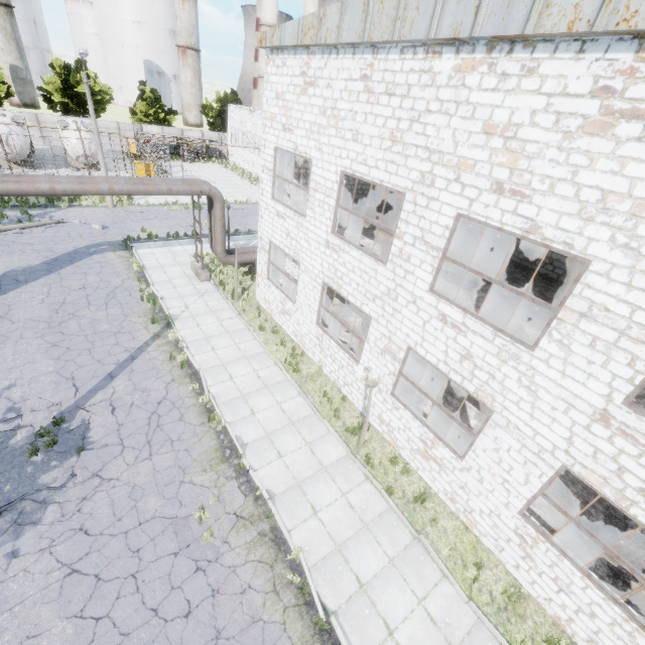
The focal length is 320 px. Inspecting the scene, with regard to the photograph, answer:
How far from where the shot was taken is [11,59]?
65.6 metres

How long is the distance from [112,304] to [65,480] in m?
9.29

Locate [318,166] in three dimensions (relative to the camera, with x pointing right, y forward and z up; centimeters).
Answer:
(-12, 1127, 544)

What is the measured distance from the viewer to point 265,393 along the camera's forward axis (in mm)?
12508

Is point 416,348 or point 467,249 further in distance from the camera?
point 467,249

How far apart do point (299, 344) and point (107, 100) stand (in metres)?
54.4

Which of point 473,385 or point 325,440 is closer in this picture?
point 473,385

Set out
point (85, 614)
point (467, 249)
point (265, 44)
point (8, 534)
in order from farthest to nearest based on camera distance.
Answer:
point (467, 249) → point (265, 44) → point (8, 534) → point (85, 614)

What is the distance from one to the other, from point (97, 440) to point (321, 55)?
13.8 metres

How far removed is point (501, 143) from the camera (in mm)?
6520

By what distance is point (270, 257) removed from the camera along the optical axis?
1598 cm

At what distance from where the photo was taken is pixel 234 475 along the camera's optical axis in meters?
9.65

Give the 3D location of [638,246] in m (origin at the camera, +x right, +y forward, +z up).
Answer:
(5.13, 5.24, 1.24)

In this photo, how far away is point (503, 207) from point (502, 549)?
28.7 feet

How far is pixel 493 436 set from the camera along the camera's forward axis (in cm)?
811

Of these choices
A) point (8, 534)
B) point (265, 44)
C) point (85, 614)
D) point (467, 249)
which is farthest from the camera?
point (467, 249)

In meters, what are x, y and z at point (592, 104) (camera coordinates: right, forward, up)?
(4.44, 5.31, 3.59)

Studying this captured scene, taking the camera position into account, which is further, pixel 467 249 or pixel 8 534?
pixel 467 249

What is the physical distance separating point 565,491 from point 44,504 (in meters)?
15.2

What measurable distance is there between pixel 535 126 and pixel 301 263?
9.04m

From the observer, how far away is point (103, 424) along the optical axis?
1034cm

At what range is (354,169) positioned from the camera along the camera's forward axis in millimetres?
9945

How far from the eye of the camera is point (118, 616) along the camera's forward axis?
267 inches
